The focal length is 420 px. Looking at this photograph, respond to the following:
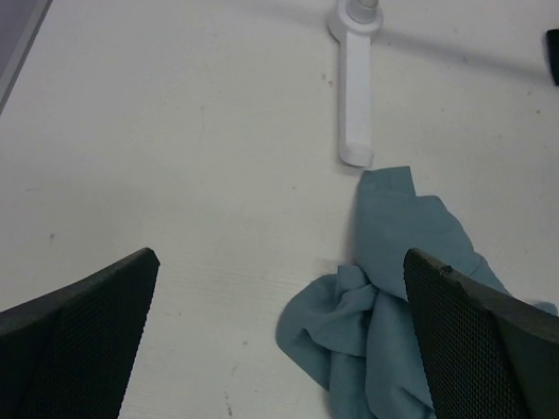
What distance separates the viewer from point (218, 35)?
45.7 centimetres

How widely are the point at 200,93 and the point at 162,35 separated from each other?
8.0 cm

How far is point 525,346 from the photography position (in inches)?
2.85

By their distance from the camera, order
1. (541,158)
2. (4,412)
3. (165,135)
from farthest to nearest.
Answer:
1. (541,158)
2. (165,135)
3. (4,412)

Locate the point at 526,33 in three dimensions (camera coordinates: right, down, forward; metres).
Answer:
(0.325, -0.231, 0.526)

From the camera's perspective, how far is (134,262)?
13.3 centimetres

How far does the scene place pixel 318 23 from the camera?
1.578ft

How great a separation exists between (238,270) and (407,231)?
0.157m

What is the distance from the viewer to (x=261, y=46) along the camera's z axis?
46.0 cm

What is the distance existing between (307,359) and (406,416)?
96mm

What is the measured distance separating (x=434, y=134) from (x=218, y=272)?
0.918 feet

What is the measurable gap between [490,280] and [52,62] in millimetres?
472

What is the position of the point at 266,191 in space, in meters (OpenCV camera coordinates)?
(-0.013, -0.017, 0.408)

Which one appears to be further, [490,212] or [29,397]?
[490,212]

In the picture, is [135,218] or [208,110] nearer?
[135,218]

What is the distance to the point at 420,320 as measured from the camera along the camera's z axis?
128 mm

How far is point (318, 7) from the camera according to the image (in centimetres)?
48.8

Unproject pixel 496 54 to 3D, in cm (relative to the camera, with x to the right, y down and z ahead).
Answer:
(27.4, -19.5, 50.7)

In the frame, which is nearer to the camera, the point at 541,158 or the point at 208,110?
the point at 208,110

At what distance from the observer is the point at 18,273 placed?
35.5cm

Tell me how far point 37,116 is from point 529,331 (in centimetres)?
44.2

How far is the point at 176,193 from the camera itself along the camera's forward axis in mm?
395

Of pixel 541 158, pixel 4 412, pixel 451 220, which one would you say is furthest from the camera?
pixel 541 158
